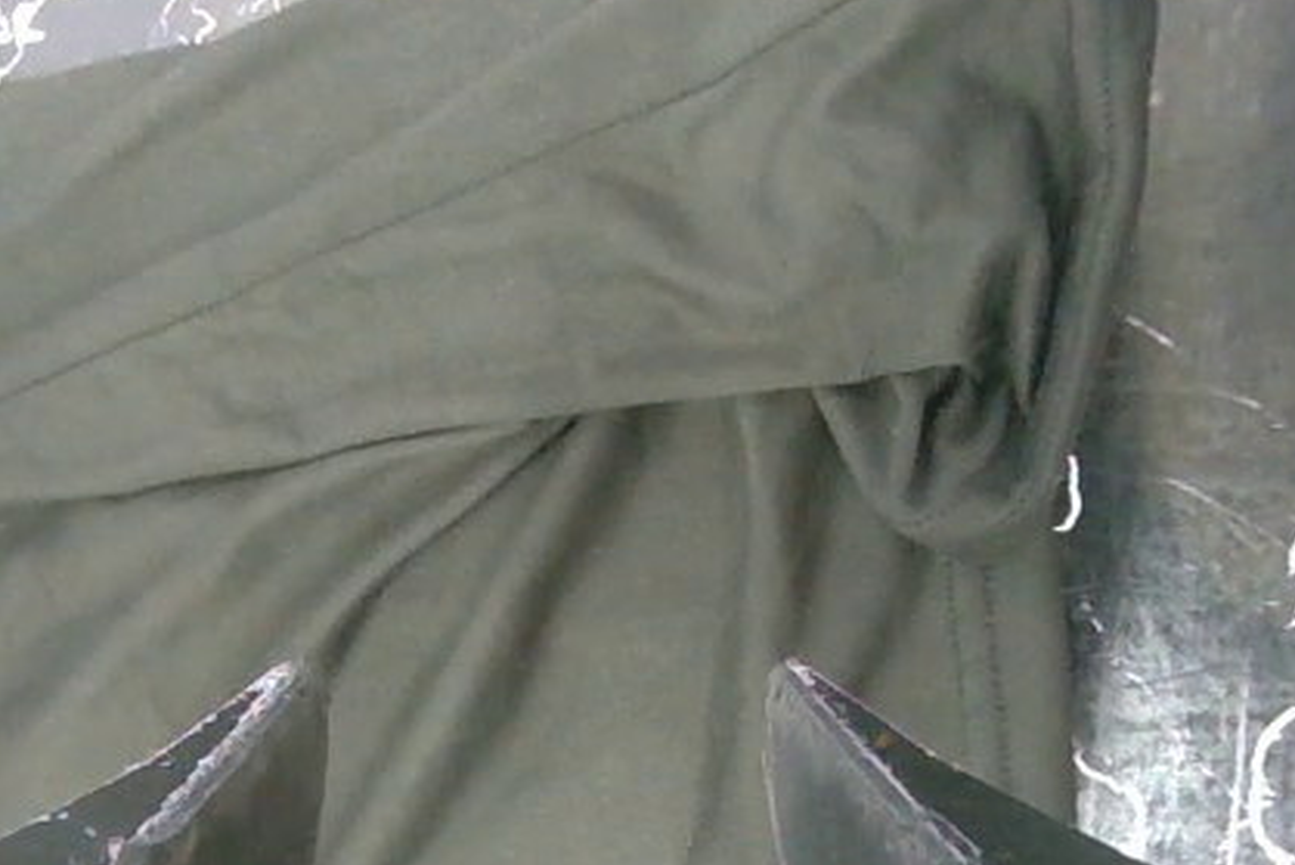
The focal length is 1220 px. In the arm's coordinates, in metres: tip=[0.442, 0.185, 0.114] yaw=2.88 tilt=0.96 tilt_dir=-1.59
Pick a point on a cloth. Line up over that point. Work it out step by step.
Cloth: pixel (549, 339)
Where the gripper would land: (705, 654)
Error right in the picture ≈ -0.031 m
Error up in the picture ≈ 0.065 m
Picture right, in the arm's axes = (cos(yaw), sin(yaw)) = (cos(2.88), sin(2.88)) = (-0.966, 0.259)
Picture up, in the arm's axes = (-sin(yaw), cos(yaw)) = (-0.259, -0.966)
Move = error right · picture right + error up · picture up = -0.031 · (-0.966, 0.259) + 0.065 · (-0.259, -0.966) = (0.013, -0.071) m
Target = tip + move = (0.442, 0.185) + (0.013, -0.071) = (0.455, 0.114) m
Distance to move = √(0.013² + (-0.071)²) = 0.072 m
Lined up before the move (within 0.02 m)? 0.072 ≥ 0.02, so no
